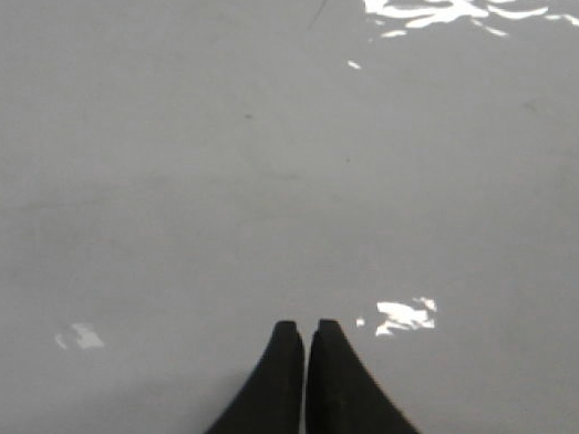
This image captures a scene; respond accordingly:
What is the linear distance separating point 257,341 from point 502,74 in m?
0.11

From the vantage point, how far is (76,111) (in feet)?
0.56

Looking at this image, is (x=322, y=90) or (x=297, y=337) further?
(x=322, y=90)

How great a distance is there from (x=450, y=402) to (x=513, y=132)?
79 mm

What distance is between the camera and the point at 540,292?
153mm

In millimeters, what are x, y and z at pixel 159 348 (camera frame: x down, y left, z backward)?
(39, 38, -164)

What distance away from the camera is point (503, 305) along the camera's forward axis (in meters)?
0.15

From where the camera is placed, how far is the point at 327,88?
0.16 meters

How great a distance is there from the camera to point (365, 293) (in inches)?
6.25

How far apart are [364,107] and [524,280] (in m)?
0.07

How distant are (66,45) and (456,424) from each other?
16.3cm

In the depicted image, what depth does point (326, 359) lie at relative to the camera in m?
0.09

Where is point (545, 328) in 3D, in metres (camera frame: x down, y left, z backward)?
(0.031, -0.072, -0.153)

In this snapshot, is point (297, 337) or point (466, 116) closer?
point (297, 337)

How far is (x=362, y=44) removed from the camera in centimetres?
16.4

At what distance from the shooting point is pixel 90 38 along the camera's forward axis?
0.17m

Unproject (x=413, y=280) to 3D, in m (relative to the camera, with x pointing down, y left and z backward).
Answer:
(0.018, -0.036, -0.158)

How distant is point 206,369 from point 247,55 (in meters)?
0.10

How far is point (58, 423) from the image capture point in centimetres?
16.5

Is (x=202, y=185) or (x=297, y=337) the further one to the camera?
(x=202, y=185)

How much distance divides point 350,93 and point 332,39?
0.02 meters
